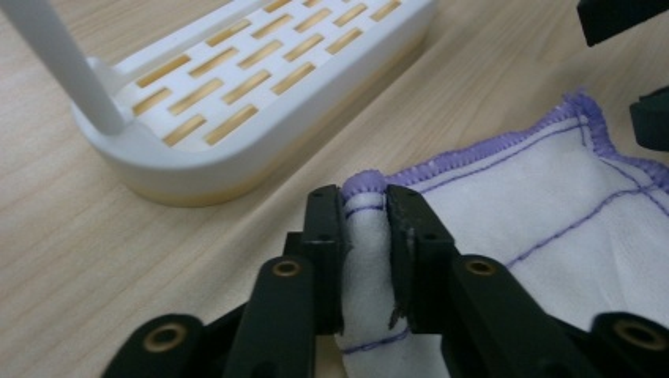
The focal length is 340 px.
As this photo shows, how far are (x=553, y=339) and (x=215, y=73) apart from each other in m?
0.128

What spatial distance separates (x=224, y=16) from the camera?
0.463 feet

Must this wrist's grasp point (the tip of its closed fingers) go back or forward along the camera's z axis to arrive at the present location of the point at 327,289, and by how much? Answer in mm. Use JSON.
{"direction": "back", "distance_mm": 41}

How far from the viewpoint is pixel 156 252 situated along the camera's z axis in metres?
0.106

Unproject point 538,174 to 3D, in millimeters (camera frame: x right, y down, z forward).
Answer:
(68, -5, 111)

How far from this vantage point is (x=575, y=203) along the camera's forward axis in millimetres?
102

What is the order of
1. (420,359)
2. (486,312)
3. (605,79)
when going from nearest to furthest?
(486,312) < (420,359) < (605,79)

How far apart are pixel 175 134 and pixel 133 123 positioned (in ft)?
0.054

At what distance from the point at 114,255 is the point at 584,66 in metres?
0.223

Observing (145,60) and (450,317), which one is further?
(145,60)

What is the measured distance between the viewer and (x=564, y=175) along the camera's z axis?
0.111 meters

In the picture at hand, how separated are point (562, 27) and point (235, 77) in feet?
0.593

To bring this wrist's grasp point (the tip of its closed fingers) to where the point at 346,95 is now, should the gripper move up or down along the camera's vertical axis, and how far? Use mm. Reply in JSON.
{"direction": "up", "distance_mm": 43}

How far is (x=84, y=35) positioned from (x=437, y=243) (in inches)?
6.66

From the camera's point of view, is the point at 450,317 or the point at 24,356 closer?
the point at 450,317

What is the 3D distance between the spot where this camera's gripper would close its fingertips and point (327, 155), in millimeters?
29

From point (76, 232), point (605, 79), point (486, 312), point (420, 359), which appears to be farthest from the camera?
point (605, 79)

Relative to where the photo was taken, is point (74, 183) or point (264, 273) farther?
point (74, 183)

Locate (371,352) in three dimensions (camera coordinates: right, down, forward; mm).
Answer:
(9, 37, 76)

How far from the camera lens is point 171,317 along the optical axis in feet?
0.186

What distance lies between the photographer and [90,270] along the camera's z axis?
10.2 centimetres

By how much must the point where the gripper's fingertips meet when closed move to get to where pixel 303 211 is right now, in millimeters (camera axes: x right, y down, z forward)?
(-21, 2, 5)

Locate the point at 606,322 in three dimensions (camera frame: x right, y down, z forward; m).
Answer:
(0.043, 0.021, 0.054)

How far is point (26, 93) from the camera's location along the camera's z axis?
129 mm

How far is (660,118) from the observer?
101mm

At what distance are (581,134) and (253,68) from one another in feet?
0.414

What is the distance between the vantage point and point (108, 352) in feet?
0.302
